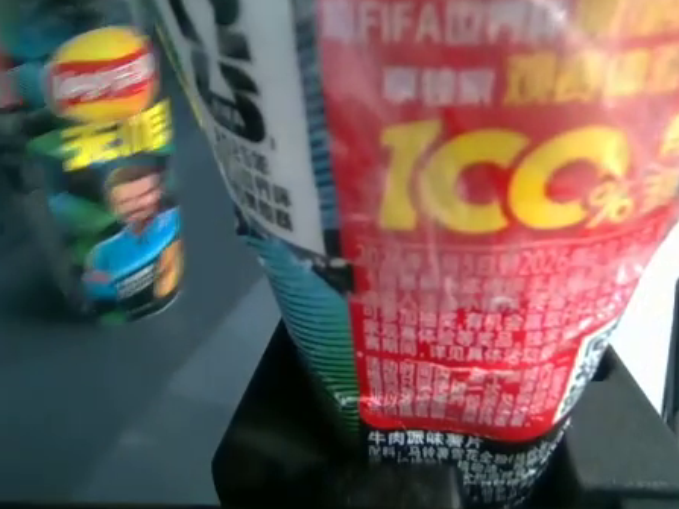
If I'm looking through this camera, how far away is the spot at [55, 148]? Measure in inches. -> Around 8.6 inches.
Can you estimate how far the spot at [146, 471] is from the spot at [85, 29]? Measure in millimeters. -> My estimate is 204 millimeters.
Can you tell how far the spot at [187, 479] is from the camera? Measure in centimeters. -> 25.7 centimeters or so.
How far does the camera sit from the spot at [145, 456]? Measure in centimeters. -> It's roughly 26.2 centimeters from the lens.
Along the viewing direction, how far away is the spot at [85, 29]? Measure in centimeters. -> 19.1 centimeters, roughly.
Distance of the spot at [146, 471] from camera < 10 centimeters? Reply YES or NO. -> NO
